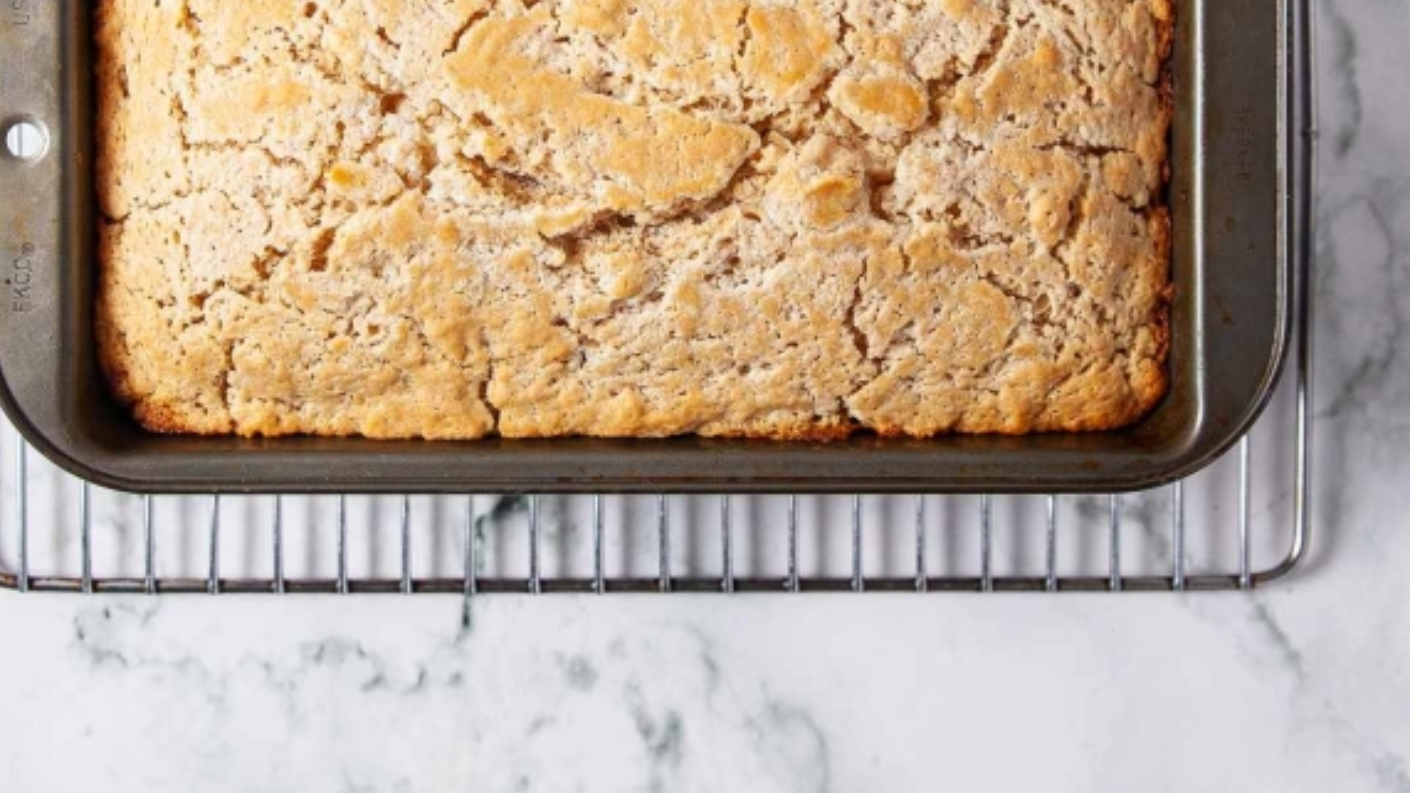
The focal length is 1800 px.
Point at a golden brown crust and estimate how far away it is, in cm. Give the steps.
Pixel: (635, 139)
Endpoints: (102, 132), (1161, 139)
Span in pixels = √((1161 − 102)² + (139 − 132)²) = 1059 px
Physical span ≈ 22.3 cm
Distance = focal length × physical span ÷ span in pixels = 1800 × 22.3 ÷ 1059 = 37.9 cm
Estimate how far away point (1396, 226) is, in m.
0.433
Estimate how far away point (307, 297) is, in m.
0.378
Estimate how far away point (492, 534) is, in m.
0.435
